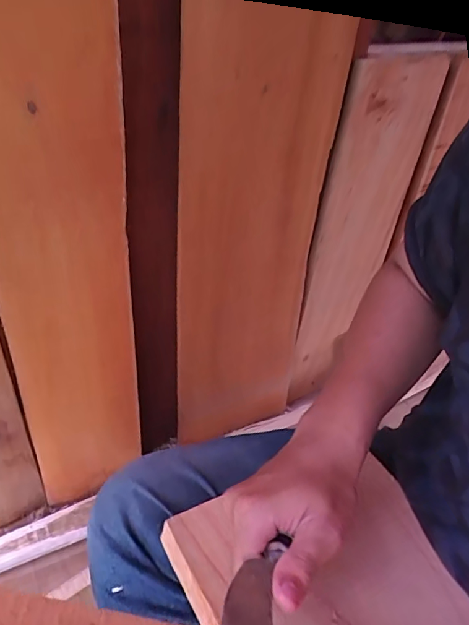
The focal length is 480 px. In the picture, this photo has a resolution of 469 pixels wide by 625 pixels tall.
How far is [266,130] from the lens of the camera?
0.44 metres

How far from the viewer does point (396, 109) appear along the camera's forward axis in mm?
513

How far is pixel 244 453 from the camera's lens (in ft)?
1.47

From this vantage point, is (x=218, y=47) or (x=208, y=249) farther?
(x=208, y=249)

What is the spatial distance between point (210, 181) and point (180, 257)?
0.274ft

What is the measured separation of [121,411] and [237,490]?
10.95 inches

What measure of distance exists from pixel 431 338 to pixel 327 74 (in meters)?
0.26

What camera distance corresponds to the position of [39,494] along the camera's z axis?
56.2 cm

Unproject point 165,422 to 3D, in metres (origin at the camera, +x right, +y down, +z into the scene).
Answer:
(-0.090, 0.143, 0.622)

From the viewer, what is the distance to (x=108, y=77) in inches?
13.91

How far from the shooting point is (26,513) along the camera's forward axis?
57.7cm

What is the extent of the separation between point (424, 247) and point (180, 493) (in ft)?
0.90

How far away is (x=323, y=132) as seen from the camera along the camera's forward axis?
1.566 ft

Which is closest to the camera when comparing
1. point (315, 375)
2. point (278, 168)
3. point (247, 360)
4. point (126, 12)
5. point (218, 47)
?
point (126, 12)

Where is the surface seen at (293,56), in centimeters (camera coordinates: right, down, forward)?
(5.2, -22.5, 42.0)

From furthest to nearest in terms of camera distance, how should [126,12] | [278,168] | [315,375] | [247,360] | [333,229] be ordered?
1. [315,375]
2. [247,360]
3. [333,229]
4. [278,168]
5. [126,12]

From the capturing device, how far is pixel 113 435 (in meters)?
0.55

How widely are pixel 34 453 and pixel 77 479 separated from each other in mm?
76

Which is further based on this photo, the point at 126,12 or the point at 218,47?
the point at 218,47

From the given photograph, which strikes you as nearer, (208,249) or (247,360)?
(208,249)

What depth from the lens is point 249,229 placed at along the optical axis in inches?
19.83

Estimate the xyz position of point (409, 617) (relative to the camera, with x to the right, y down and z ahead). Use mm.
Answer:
(123, 214, 334)

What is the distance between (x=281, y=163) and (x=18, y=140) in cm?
24.7
